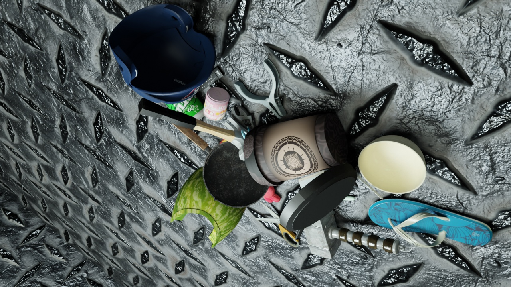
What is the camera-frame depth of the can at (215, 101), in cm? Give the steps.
Opposite edges: (216, 87), (216, 120)
Physical size parallel to the image plane ~ 9.8 cm
Apparent size = 120 - 87 = 33 px
Focal length ~ 370 px
Distance = focal length * physical size / apparent size = 370 * 9.8 / 33 = 109.9 cm
